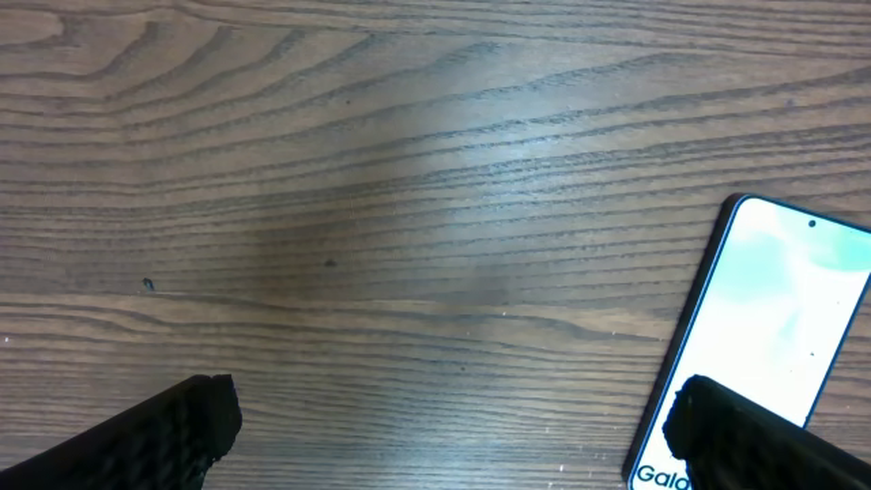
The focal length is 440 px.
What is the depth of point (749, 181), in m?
0.21
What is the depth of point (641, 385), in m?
0.22
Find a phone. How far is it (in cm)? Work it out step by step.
Location: (784, 271)
Edges: (677, 331), (822, 387)
Size in pixels = sqrt((822 - 677)**2 + (387 - 331)**2) = 155 px
Real size ~ 7.6 cm
Depth = focal length * real size / size in pixels = 440 * 7.6 / 155 = 21.6 cm
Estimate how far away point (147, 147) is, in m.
0.19
